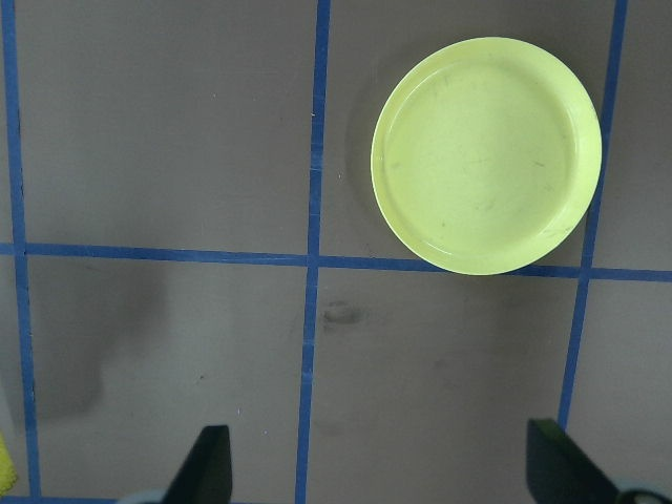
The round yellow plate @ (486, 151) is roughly 7 inches across.
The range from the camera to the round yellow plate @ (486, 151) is 16 inches.
